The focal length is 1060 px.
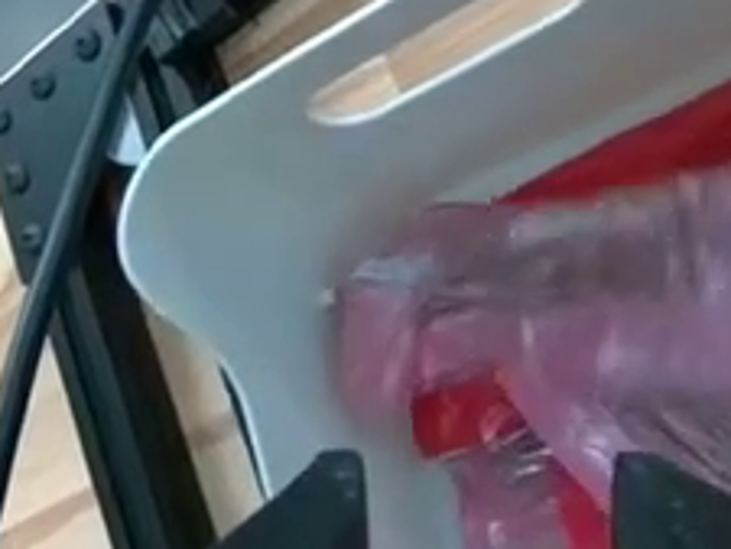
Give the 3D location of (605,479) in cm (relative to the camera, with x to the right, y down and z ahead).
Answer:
(5.0, 4.3, 21.6)

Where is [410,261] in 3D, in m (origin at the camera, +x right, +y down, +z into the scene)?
(0.011, -0.003, 0.242)

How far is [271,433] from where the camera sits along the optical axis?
8.55 inches

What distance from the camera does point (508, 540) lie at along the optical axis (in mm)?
238

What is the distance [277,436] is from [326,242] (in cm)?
4.4

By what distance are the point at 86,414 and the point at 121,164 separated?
0.069 m

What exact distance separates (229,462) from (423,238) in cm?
9.0

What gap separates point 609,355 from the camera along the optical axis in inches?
8.59

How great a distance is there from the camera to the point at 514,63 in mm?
203

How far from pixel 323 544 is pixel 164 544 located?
20.5cm

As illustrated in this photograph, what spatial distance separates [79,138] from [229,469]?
99 millimetres

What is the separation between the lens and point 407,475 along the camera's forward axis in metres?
0.245

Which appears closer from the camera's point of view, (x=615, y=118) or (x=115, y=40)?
(x=615, y=118)

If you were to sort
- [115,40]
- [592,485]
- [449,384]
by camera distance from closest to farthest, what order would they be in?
[592,485]
[449,384]
[115,40]

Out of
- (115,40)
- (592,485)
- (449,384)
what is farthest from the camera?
(115,40)

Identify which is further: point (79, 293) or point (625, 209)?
point (79, 293)

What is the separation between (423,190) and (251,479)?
98mm

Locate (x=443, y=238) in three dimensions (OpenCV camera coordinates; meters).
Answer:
(0.018, -0.008, 0.242)

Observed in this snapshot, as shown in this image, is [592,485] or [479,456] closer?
[592,485]

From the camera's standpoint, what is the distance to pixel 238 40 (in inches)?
11.50

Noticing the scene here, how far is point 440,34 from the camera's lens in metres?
0.260

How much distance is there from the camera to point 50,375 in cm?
32.5

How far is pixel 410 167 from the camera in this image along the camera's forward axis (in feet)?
0.748
